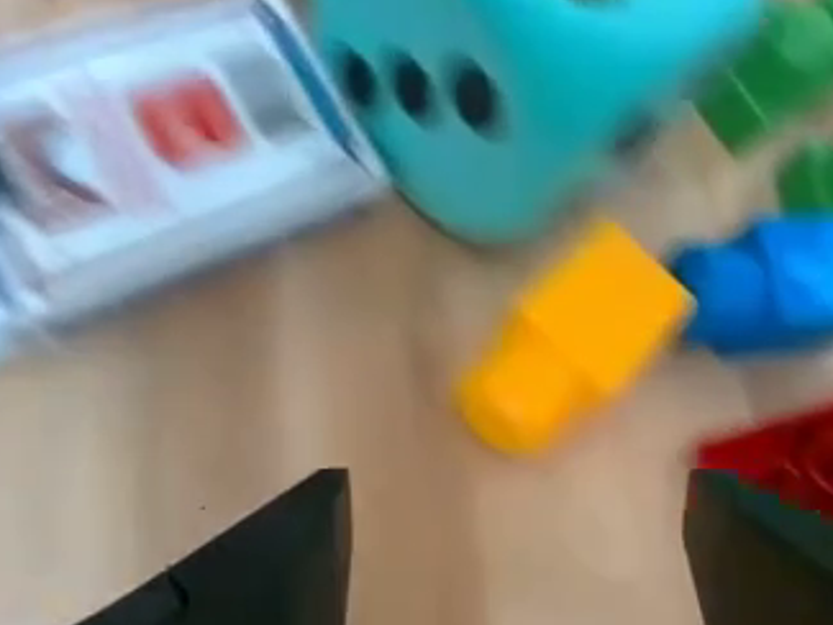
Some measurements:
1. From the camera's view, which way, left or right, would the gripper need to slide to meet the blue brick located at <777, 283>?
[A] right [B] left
A
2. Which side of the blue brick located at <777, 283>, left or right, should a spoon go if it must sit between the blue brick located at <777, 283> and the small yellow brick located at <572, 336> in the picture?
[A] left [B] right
A
